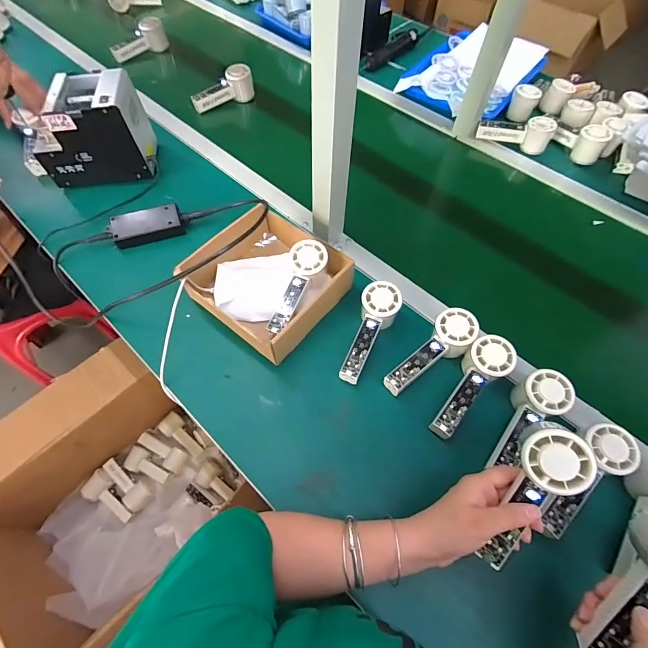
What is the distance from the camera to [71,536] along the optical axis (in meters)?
0.865

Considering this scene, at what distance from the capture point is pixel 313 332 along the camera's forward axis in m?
0.546

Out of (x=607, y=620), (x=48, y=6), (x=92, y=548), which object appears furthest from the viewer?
(x=48, y=6)

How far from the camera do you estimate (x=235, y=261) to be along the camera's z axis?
0.587 meters

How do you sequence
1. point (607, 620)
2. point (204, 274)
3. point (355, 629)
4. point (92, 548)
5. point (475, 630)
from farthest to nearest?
point (92, 548) > point (204, 274) > point (475, 630) > point (607, 620) > point (355, 629)

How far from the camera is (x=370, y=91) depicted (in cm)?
86.1

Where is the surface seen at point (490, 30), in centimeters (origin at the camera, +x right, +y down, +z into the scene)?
(30.0, -52.8, 63.9)

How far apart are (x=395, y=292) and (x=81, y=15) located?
1.518 m

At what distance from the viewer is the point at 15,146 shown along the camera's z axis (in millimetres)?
717

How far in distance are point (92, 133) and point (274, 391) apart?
1.796ft

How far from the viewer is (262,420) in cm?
48.5

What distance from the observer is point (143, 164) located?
0.668 meters

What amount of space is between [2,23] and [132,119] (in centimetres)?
74.1

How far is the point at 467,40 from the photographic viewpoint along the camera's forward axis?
36.05 inches

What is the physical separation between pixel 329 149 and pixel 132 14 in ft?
3.851

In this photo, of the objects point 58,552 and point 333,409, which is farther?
point 58,552

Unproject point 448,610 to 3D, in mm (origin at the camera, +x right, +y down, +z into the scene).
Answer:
(136, 314, 389)

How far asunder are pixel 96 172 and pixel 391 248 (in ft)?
2.088

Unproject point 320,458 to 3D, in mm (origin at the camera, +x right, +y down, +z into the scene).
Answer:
(-5, 176, 464)

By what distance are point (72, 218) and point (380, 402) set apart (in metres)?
0.647

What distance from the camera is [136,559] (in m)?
0.756

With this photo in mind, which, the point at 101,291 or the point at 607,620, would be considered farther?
the point at 101,291

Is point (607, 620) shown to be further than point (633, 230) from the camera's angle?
No
